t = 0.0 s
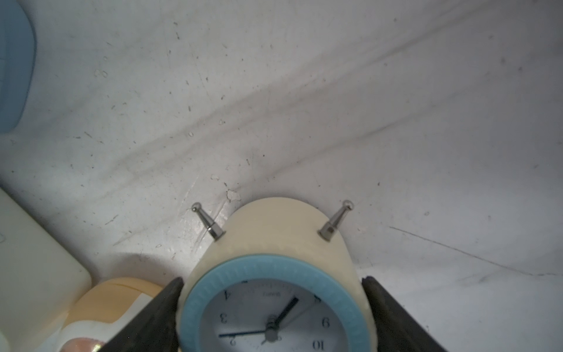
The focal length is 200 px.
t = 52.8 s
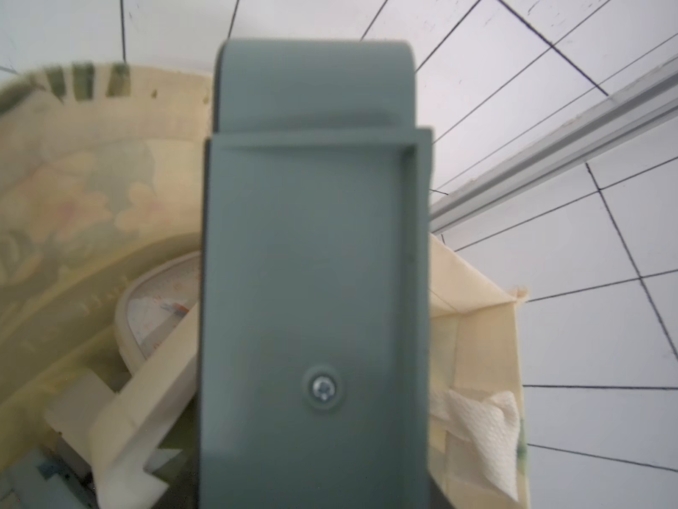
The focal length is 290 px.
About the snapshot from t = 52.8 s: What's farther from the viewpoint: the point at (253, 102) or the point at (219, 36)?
the point at (219, 36)
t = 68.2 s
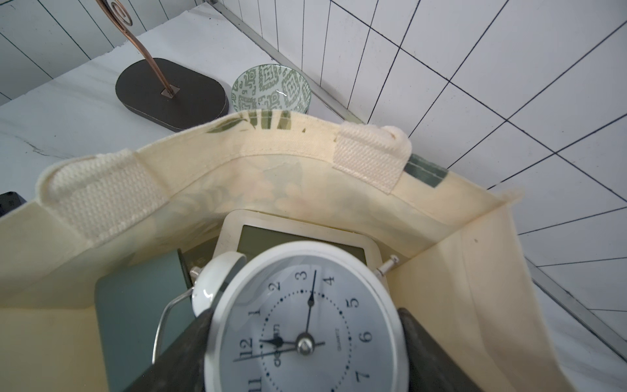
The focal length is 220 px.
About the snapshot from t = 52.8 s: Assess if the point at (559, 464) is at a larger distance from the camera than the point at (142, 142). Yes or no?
yes
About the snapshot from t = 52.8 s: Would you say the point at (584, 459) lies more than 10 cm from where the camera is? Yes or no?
yes
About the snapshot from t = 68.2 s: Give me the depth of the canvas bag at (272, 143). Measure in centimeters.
around 13.7 cm
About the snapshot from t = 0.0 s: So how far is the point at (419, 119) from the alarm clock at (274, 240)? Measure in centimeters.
around 9.7 cm
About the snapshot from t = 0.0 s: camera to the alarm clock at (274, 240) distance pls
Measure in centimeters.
around 7.1 cm
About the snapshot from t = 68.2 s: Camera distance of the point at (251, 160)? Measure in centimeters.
around 14.4 cm
